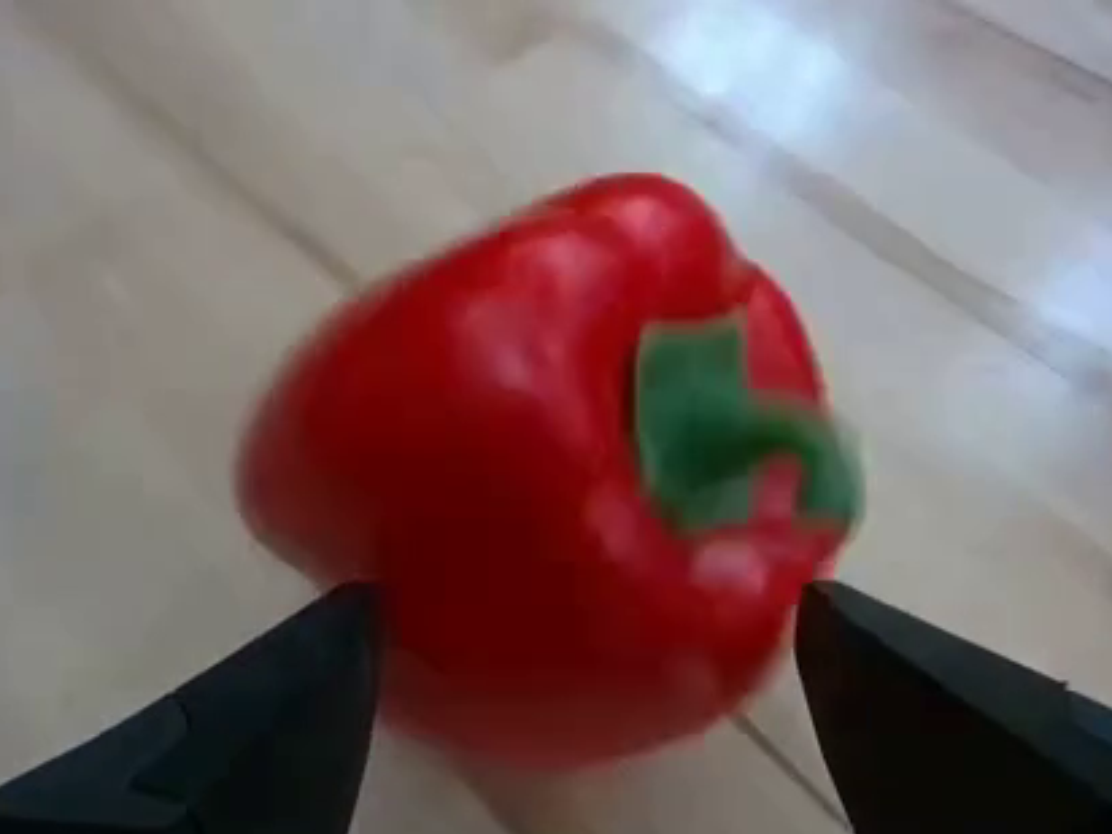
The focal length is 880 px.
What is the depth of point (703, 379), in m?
0.110
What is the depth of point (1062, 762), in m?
0.067
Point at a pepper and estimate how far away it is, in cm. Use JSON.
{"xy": [546, 454], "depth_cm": 9.6}
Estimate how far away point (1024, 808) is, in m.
0.072
